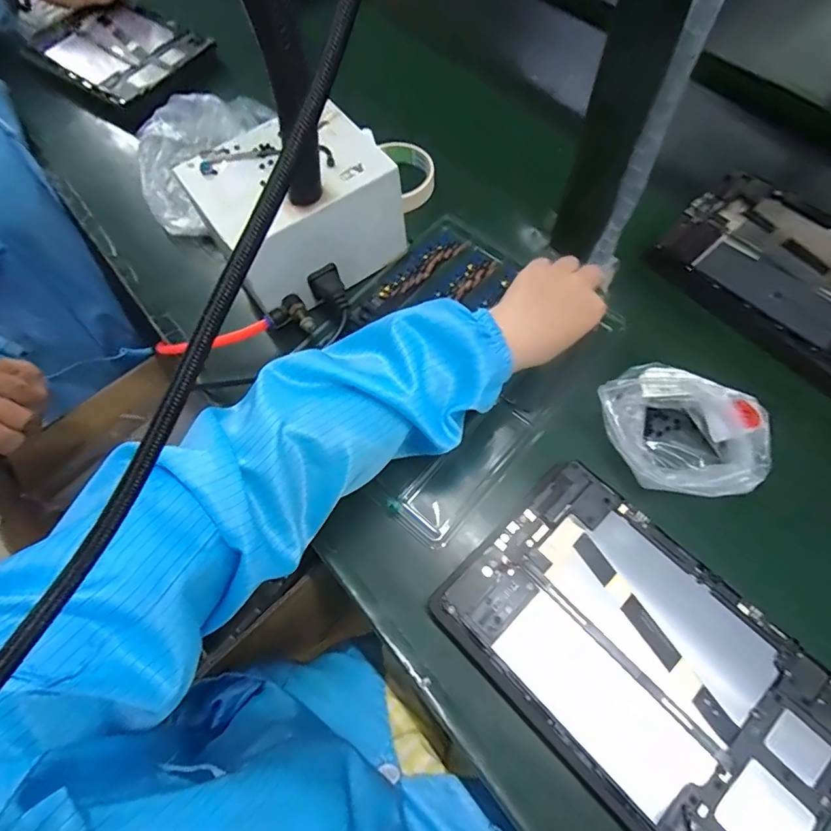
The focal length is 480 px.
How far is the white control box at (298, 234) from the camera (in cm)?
45.0
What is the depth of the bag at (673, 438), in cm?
37.4
